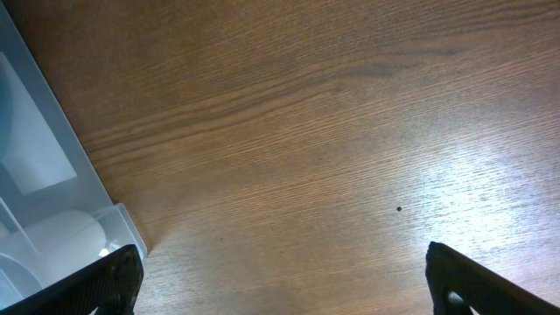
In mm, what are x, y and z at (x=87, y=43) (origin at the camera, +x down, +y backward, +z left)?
(-99, -245, 165)

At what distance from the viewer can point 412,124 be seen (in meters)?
0.243

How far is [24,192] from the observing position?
294 mm

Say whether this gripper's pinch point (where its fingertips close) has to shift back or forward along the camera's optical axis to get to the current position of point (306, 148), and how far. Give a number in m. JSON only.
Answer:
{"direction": "forward", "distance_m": 0.163}

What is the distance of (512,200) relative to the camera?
25.7cm

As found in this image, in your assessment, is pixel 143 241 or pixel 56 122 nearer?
pixel 56 122

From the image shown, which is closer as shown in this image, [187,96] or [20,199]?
[187,96]

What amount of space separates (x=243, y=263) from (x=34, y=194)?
23.0 cm

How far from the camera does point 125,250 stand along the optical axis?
9.0 cm

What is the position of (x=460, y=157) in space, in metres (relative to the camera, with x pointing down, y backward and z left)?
(0.000, -0.248, -0.161)

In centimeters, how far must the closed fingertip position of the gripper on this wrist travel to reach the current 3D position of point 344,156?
17.7

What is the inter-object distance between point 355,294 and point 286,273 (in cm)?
7.8

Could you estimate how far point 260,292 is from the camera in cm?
31.2

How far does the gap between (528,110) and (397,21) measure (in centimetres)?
13.2

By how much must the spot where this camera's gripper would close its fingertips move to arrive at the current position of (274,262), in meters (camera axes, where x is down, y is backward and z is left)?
(0.077, -0.204, 0.003)

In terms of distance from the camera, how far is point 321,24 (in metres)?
0.225

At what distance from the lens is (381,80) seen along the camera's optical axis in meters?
0.234

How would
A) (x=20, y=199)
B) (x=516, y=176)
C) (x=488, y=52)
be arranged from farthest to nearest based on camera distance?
(x=20, y=199)
(x=516, y=176)
(x=488, y=52)

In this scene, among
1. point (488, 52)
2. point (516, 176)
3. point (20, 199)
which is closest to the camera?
point (488, 52)

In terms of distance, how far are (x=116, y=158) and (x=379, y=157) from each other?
250mm

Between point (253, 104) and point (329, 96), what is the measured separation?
0.066m

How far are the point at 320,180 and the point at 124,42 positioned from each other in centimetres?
21.1

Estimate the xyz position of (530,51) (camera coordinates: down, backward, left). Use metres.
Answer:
(-0.082, -0.219, -0.197)

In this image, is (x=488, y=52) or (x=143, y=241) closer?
(x=488, y=52)

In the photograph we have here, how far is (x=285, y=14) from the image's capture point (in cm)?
22.5

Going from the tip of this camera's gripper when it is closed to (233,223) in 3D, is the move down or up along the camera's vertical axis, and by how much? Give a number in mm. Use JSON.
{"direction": "down", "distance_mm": 33}

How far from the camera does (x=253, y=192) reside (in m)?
0.276
